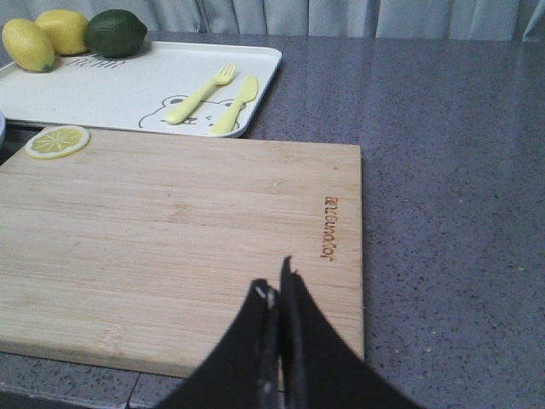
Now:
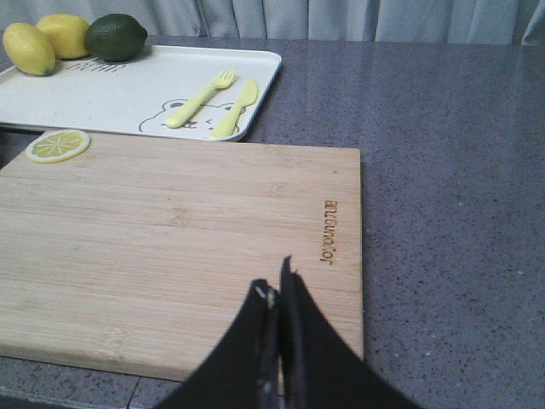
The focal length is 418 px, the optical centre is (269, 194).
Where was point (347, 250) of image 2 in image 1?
[348, 246]
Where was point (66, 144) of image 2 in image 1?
[66, 140]
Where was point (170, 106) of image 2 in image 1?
[170, 102]
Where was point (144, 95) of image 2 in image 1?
[144, 91]
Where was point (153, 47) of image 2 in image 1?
[153, 43]
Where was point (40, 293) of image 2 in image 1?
[40, 289]
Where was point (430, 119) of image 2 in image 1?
[431, 116]
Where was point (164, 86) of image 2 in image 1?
[164, 82]
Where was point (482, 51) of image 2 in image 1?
[483, 47]
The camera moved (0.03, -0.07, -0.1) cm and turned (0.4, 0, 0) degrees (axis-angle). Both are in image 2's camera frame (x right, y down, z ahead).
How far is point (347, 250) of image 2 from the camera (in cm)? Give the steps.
Same point in image 1: (348, 246)
Lens distortion: small
Without the rotation = (348, 246) rotated by (-0.4, 0, 0) degrees = (348, 249)
Parallax in x = 348 − 347 = 1 px, too small to triangulate
Estimated depth ≈ 29.9 cm
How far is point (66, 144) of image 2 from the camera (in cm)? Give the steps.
Same point in image 1: (66, 140)
Lens distortion: small
Without the rotation = (66, 140) rotated by (-0.4, 0, 0) degrees = (66, 143)
Parallax in y = 143 − 144 = -1 px, too small to triangulate
Estimated depth ≈ 41.9 cm
